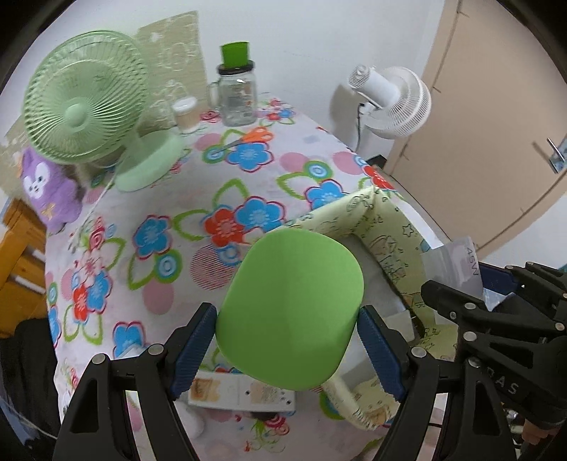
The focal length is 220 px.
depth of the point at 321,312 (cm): 11.0
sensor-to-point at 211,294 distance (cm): 26.5
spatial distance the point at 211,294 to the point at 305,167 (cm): 25.6
